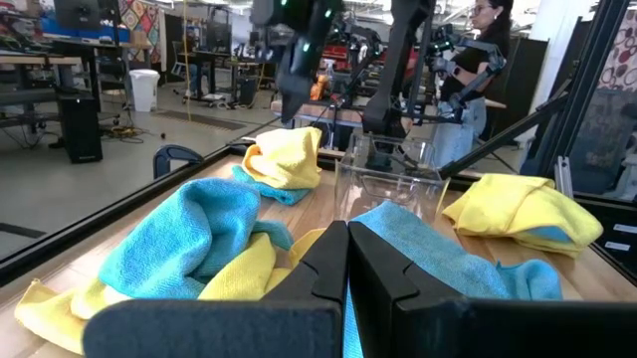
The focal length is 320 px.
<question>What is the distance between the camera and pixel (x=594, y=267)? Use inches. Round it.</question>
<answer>Around 19 in.</answer>
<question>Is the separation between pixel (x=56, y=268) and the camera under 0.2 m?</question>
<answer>No</answer>
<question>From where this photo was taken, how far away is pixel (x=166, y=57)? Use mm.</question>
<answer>4805 mm.</answer>
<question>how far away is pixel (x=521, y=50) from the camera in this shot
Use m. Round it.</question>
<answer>Estimated at 3.47 m.</answer>
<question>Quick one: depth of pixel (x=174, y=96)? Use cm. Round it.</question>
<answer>Roughly 524 cm from the viewpoint.</answer>
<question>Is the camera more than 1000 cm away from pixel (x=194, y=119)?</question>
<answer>No</answer>
